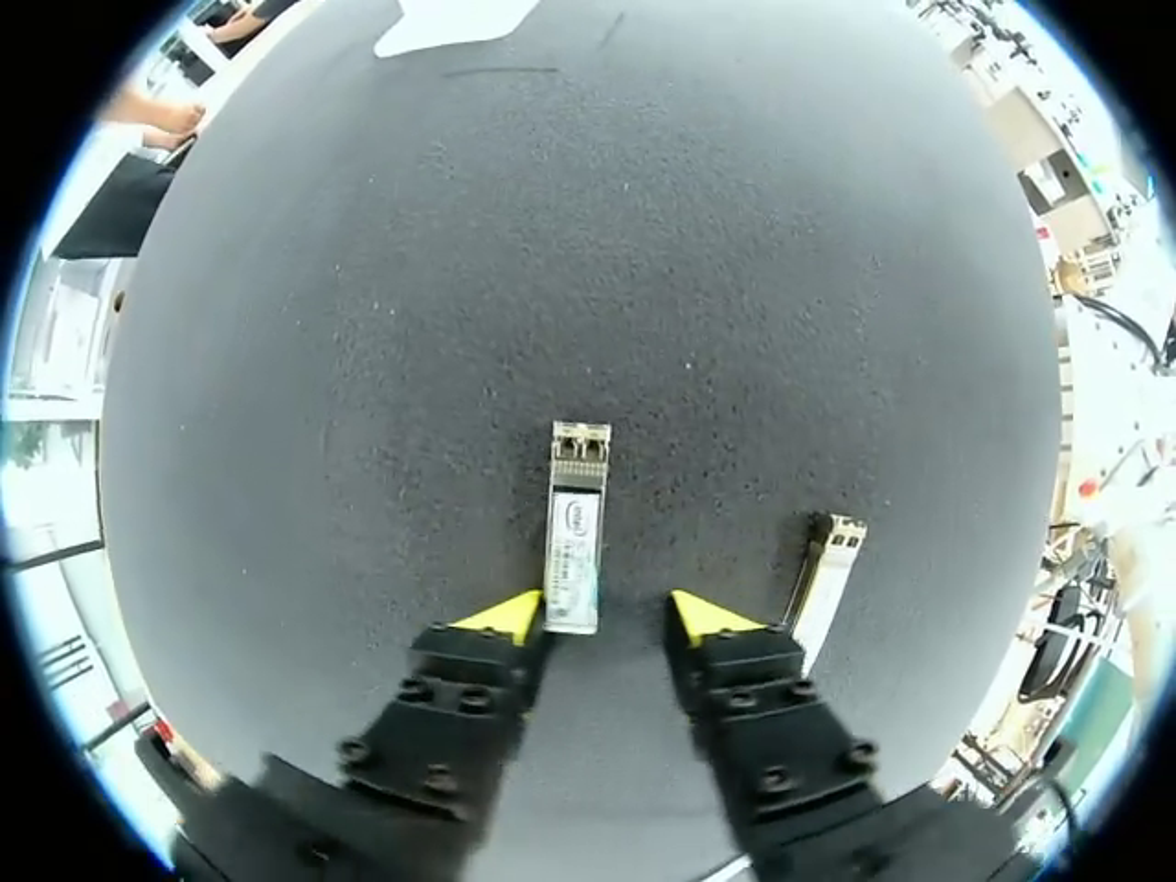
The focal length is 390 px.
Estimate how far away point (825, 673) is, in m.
0.107
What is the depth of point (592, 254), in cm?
10.1
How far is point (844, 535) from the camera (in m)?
0.096
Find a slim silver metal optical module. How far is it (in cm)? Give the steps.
Location: (577, 441)
Opposite edges: (548, 526), (601, 530)
Size in the image = sqrt((601 - 548)**2 + (530 - 526)**2) = 53 px
True size ~ 1.3 cm
Depth = focal length * true size / size in the image = 390 * 1.3 / 53 = 9.6 cm
